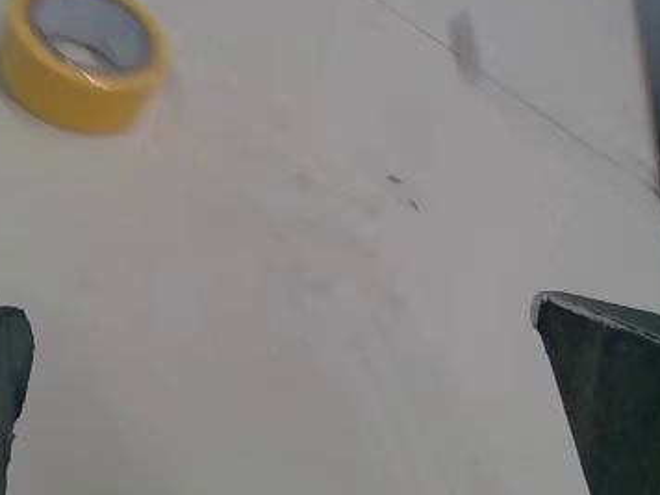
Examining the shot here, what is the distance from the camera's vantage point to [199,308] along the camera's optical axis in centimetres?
18.4

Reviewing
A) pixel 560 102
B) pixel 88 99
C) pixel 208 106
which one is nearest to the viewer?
pixel 88 99

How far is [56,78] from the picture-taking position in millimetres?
187

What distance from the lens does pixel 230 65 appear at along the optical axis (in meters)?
0.25

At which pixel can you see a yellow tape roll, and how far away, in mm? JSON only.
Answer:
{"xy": [84, 50], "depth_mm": 209}

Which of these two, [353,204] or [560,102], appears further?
[560,102]

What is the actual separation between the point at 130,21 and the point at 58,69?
0.04 meters

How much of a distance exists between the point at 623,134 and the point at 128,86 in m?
0.31

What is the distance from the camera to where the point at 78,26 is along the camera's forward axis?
0.684 ft

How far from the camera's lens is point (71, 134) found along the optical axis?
0.19 metres

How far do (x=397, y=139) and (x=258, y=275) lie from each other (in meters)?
0.11

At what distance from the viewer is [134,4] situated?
216mm

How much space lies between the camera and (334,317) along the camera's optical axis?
8.32 inches

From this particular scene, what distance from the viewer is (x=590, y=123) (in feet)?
1.31

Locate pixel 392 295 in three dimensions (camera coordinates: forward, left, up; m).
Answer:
(0.231, -0.019, -0.015)

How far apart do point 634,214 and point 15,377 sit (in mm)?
336

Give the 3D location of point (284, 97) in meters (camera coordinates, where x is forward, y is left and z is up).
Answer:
(0.261, 0.017, 0.054)
